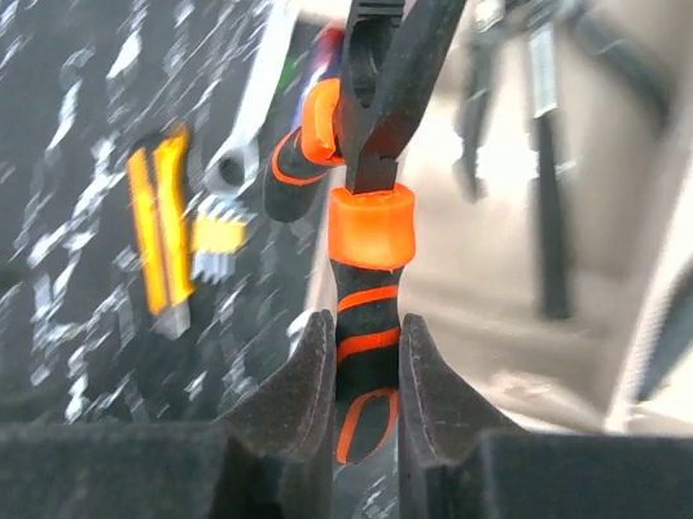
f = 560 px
Prompt: How far is the spot at pixel (169, 419) from me, looking through this camera? Use a full sentence.
Response: From where the picture was taken, the spot at pixel (169, 419) is about 43.5 centimeters away.

Prompt: How far is the spot at pixel (277, 38) from me, looking through this camera? Use a full sentence.
Response: From where the picture was taken, the spot at pixel (277, 38) is about 38.2 centimeters away.

Prompt: How far is the spot at pixel (627, 38) from me, looking through this camera? Use a full sentence.
Response: From where the picture was taken, the spot at pixel (627, 38) is about 32.9 centimeters away.

Prompt: How far is the spot at pixel (626, 199) from me, looking through this camera? Use a full sentence.
Response: From where the picture was taken, the spot at pixel (626, 199) is about 34.1 centimeters away.

Prompt: How far is the spot at pixel (649, 515) from me, looking through this camera? Use a full sentence.
Response: From where the picture was taken, the spot at pixel (649, 515) is about 3.0 centimeters away.

Prompt: How far is the spot at pixel (209, 91) from me, looking through this camera? Use a full sentence.
Response: From where the picture was taken, the spot at pixel (209, 91) is about 39.9 centimeters away.

Prompt: Depth of the spot at pixel (663, 467) from the viewer? Use a full sentence.
Response: Seen from the camera, the spot at pixel (663, 467) lies at a depth of 3.1 centimeters.

Prompt: distance from the spot at pixel (277, 38) to the spot at pixel (169, 419)? Reply in plain English.
Response: Straight-line distance, the spot at pixel (277, 38) to the spot at pixel (169, 419): 29.1 centimeters.

